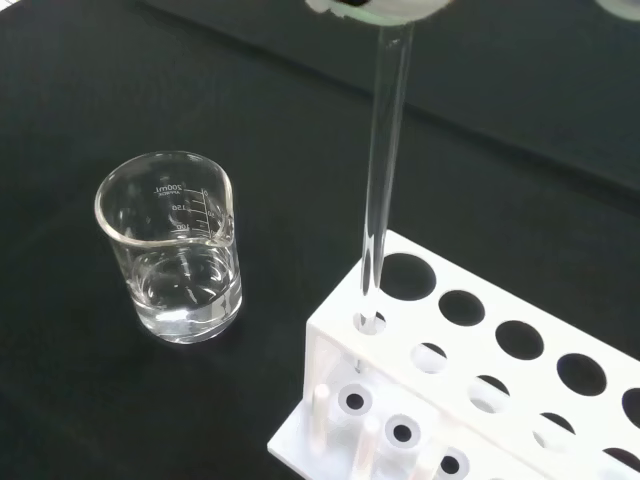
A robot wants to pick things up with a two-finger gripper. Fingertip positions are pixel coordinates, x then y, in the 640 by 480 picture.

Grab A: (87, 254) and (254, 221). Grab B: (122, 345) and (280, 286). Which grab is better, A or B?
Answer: A

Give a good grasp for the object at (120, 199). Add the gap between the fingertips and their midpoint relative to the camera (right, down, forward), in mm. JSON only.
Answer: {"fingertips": [[85, 251], [254, 215]], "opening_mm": 90, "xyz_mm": [-81, -4, 330]}

